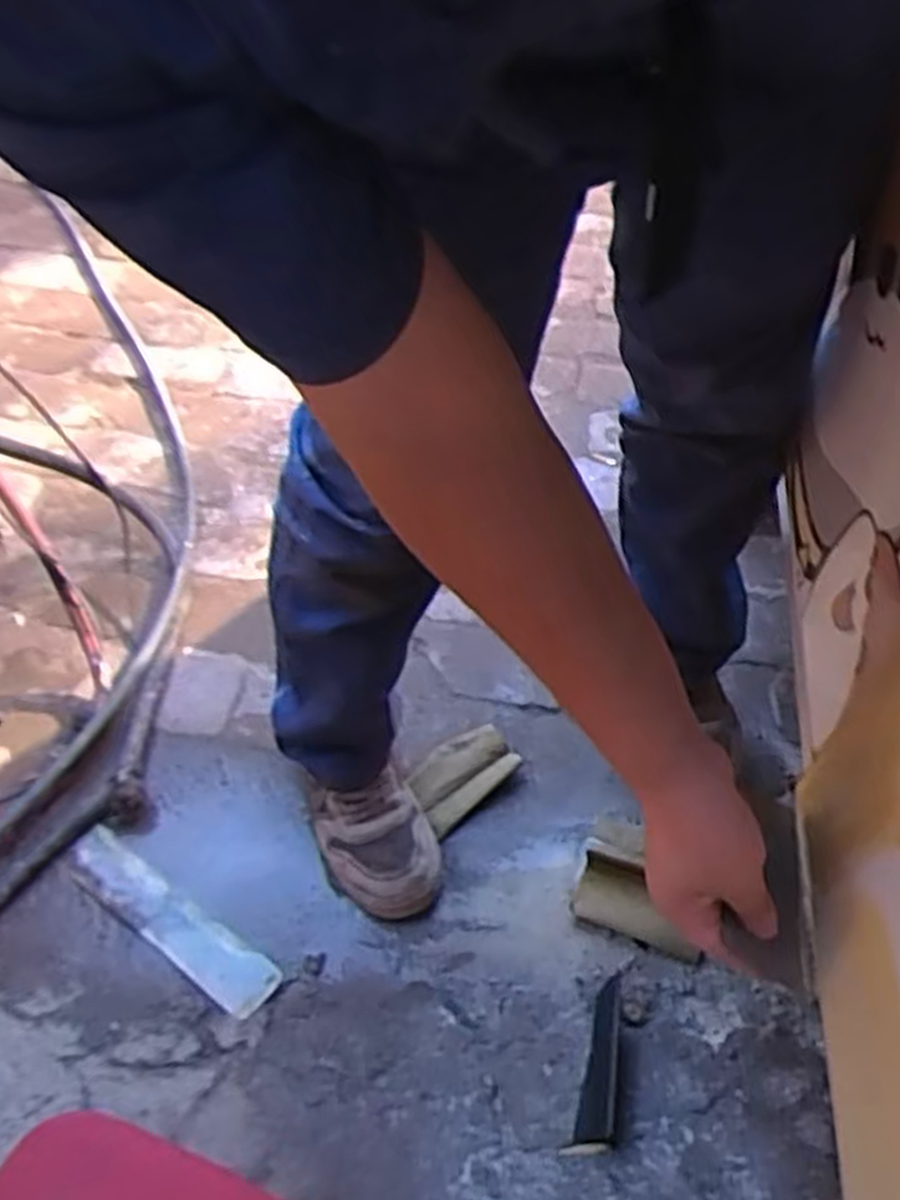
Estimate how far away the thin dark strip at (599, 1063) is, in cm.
84.1
